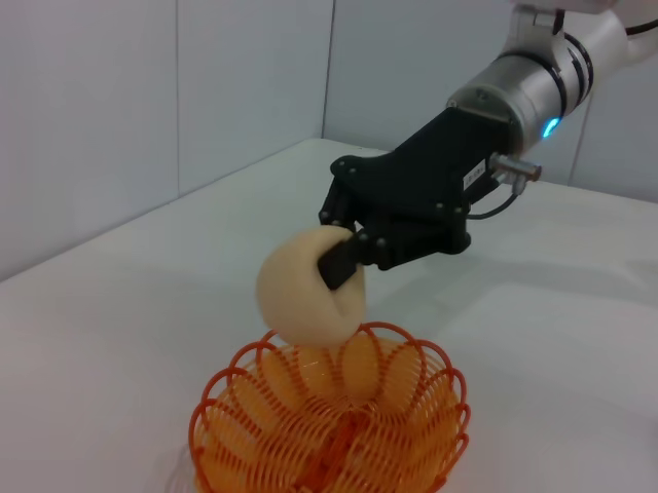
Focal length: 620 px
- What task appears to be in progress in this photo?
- A robot arm appears to be moving a rounded beige item into or out of an orange basket.
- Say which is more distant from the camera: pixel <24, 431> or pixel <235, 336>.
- Pixel <235, 336>, I'd say.
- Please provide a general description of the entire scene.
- A robot arm with a black gripper holds a smooth, rounded beige object that resembles a bun above an orange basket with a looped red rim. The basket rests on a white surface and has a red area or item at its bottom. Plain pale panels form the background.
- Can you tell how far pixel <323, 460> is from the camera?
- Looks like 374 mm.
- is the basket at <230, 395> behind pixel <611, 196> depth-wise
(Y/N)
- N
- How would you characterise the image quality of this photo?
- Somewhat soft, with slight blur.
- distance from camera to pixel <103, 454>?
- It's roughly 369 mm from the lens.
